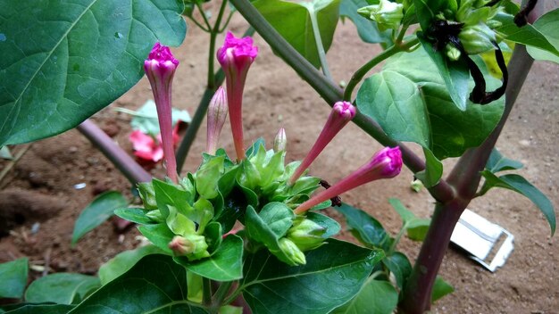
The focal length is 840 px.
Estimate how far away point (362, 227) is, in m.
0.31
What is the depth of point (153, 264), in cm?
22.4
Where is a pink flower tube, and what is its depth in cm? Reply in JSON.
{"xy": [162, 95], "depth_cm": 22.6}
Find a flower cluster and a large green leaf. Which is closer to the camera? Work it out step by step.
Flower cluster: pixel (244, 177), depth ≈ 21.6 cm
Large green leaf: pixel (425, 106), depth ≈ 25.5 cm
Compare the depths: 21.6 < 25.5
Answer: flower cluster
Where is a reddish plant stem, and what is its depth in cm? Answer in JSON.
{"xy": [114, 152], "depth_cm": 31.5}
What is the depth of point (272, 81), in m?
0.45
